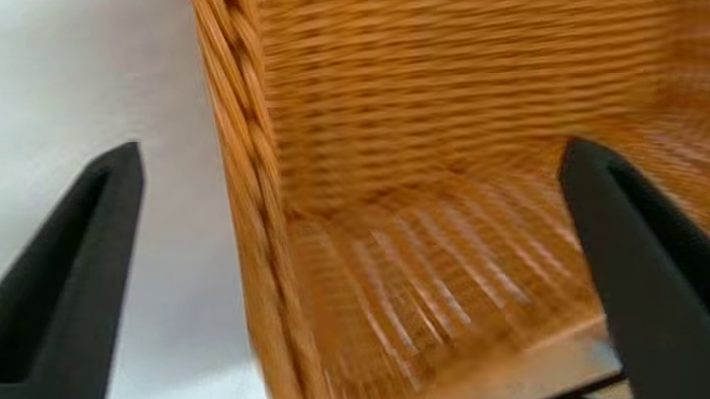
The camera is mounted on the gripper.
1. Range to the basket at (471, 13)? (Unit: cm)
~29.5 cm
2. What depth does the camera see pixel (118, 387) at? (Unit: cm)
~26.8 cm
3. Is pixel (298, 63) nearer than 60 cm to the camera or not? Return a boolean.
true
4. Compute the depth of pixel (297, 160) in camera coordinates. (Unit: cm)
~27.6 cm
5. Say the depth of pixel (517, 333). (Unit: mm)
~248 mm
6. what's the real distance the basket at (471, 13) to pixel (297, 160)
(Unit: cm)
~9.7 cm
